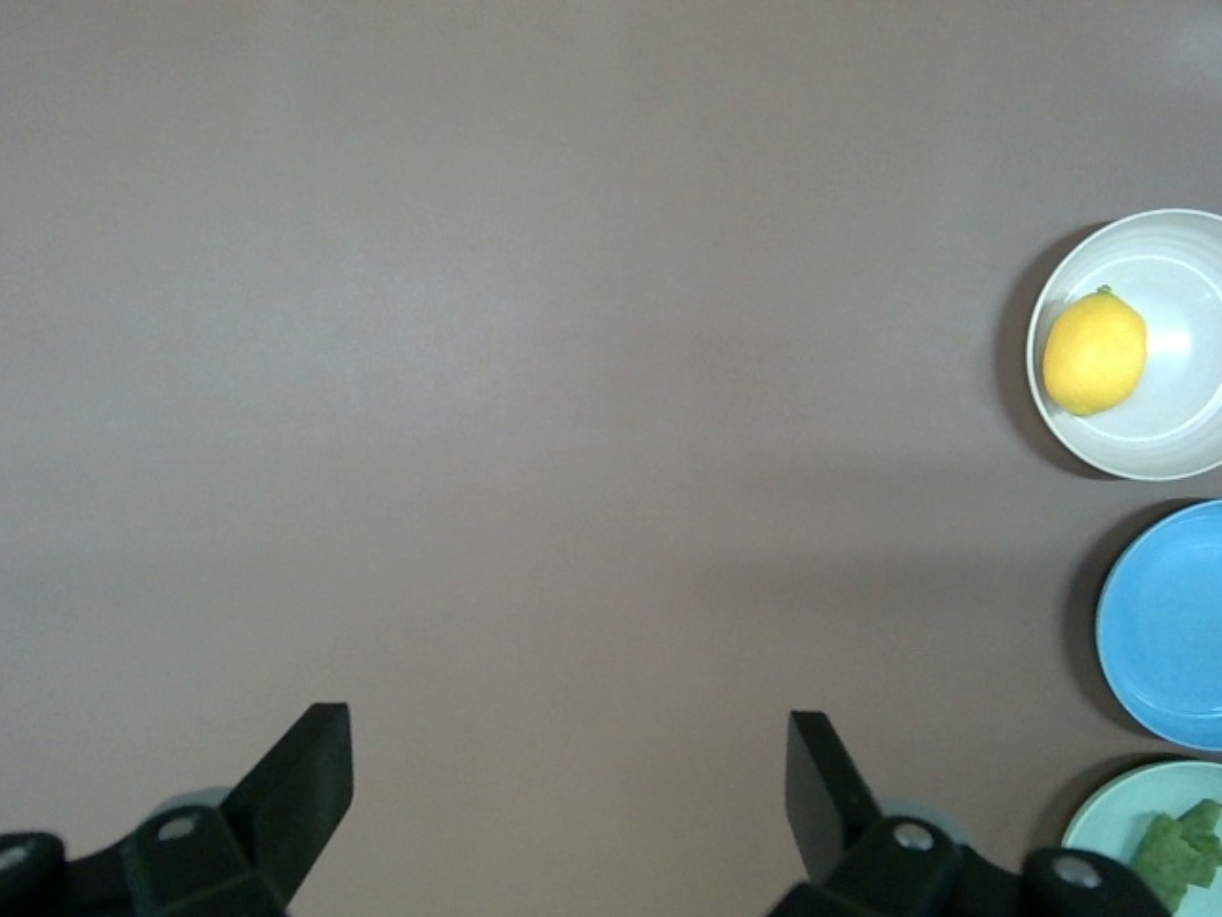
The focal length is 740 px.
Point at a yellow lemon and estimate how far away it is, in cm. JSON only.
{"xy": [1096, 350], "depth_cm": 50.1}
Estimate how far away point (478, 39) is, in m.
0.553
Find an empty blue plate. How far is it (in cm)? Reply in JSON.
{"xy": [1169, 623], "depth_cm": 57.6}
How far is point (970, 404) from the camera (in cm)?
57.3
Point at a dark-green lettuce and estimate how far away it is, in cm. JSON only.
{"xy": [1177, 849], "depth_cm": 59.1}
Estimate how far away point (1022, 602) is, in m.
0.586
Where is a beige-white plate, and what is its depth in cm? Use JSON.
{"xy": [1177, 266], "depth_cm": 55.0}
